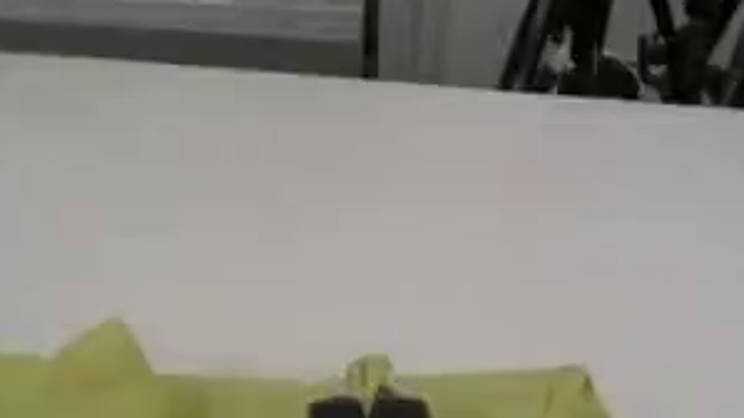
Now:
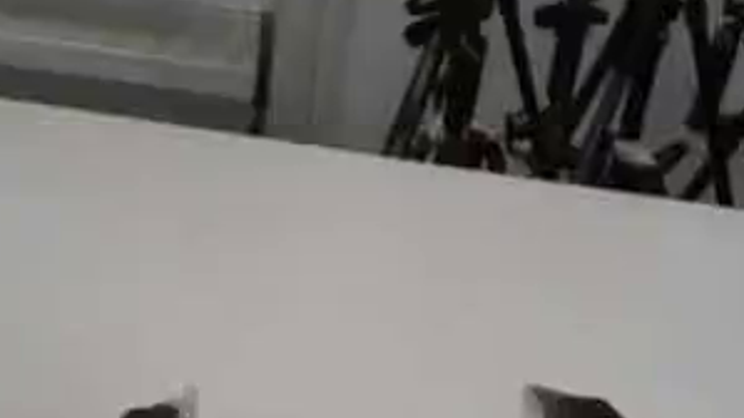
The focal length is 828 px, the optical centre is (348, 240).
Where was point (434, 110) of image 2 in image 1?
[556, 39]
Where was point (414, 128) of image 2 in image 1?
[535, 59]
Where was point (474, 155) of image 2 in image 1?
[603, 83]
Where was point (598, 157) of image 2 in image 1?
out of view
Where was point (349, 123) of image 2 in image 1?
[460, 58]
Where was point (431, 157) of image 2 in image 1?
[555, 89]
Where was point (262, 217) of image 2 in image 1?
[400, 176]
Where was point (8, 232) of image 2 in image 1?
[115, 212]
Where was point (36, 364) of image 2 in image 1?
[158, 377]
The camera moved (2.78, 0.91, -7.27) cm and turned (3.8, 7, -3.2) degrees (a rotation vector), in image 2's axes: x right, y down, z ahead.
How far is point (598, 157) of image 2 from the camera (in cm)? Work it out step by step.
Same point in image 1: out of view, so can't triangulate
Depth by eye ≈ 118.6 cm
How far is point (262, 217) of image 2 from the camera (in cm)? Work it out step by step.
Same point in image 1: (400, 176)
Lens distortion: small
Corrected for the turn = (400, 176) rotated by (-3.8, -7, 3.2) degrees = (301, 231)
Shift in x = 301 - 262 = 39 px
Pixels from centre = 301 - 348 = -47 px
Depth = (focal length × move right - pixels from centre × move ahead) / shift = (828 × 2.78 - (-47) × (-7.27)) / 39 = (2301.84 - 341.69) / 39 = 1960.15 / 39 = 50.3 cm
